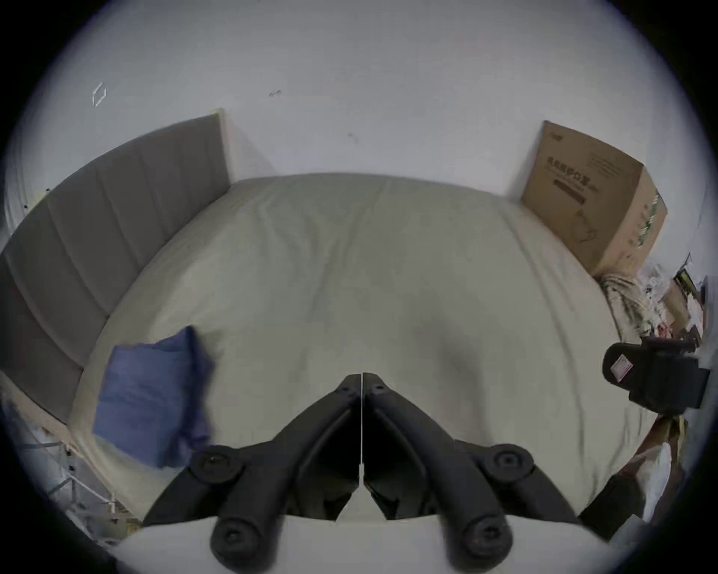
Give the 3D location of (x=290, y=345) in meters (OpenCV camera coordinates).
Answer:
(-0.096, 0.081, 0.281)

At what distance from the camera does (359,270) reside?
39.6cm

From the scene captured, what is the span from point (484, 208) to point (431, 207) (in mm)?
260

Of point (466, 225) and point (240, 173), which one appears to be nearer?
point (466, 225)

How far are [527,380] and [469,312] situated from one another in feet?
0.512

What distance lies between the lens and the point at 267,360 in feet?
0.863

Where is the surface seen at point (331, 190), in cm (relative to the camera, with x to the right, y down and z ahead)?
(-9.7, -34.3, 69.2)

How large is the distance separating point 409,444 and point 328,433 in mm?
28

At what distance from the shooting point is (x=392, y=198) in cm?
65.7

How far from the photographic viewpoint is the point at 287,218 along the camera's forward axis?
53.6 cm

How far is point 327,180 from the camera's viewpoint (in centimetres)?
77.7

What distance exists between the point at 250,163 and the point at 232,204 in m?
0.354

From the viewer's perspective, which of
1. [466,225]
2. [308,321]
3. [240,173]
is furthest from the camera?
[240,173]

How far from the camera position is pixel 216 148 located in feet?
2.113

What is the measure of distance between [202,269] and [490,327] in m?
0.584

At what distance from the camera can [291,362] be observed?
0.264 metres

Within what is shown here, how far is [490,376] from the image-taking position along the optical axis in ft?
0.838

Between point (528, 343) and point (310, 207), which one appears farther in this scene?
point (310, 207)

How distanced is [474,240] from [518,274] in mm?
150

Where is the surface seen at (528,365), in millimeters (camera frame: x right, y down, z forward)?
(278, 127, 263)

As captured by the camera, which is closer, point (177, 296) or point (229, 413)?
point (229, 413)

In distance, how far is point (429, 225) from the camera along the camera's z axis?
53.9cm

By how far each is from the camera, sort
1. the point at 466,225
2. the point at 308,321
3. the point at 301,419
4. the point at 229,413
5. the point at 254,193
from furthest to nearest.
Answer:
the point at 254,193
the point at 466,225
the point at 308,321
the point at 229,413
the point at 301,419
